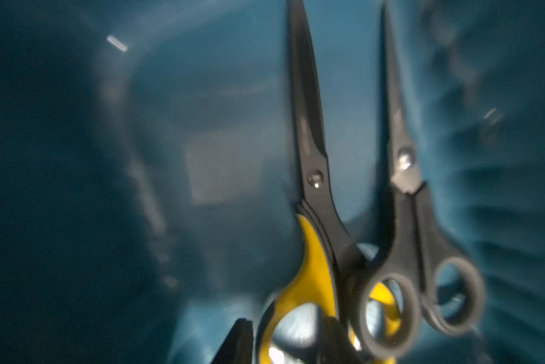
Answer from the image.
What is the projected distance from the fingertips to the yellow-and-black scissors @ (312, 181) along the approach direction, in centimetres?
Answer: 3.1 cm
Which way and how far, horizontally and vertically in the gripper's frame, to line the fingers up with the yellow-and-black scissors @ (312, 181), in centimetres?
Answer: 1.3 cm right, then 5.0 cm up
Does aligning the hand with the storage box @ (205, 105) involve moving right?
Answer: no
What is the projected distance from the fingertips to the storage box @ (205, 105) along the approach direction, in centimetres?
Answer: 4.4 cm
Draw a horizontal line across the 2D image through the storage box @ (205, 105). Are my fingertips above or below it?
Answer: below
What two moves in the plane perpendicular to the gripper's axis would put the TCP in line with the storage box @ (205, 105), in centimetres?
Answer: 3.4 cm left, then 7.8 cm up
